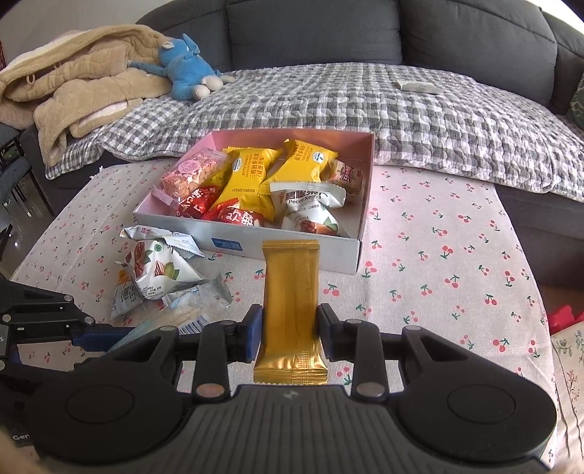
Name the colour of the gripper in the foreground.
Black
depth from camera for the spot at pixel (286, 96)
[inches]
Its depth is about 16.9 in.
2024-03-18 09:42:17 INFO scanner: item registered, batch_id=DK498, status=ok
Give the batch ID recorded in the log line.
DK498
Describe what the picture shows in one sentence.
A black gripper holds a gold packet upright over a table, with a box of colourful snack packets behind it and a sofa in the background.
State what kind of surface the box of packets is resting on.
A table with a red-patterned pale covering
